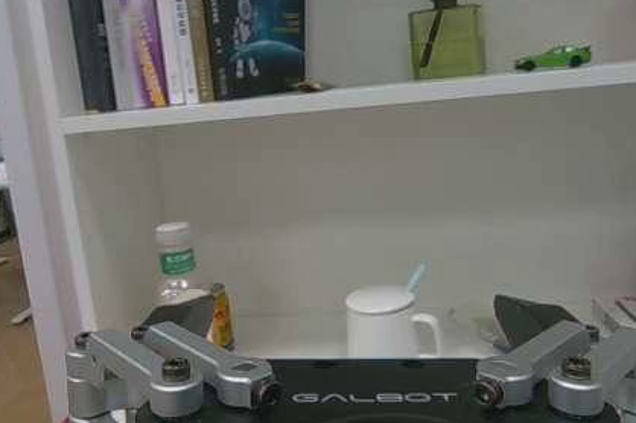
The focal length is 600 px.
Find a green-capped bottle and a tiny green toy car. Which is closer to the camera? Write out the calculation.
Green-capped bottle: at (178, 276), depth ≈ 28.7 cm
Tiny green toy car: at (553, 58), depth ≈ 26.0 cm
Comparison: 26.0 < 28.7
Closer: tiny green toy car
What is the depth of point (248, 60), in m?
0.29
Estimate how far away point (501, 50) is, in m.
0.32
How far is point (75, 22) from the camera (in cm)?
27.9
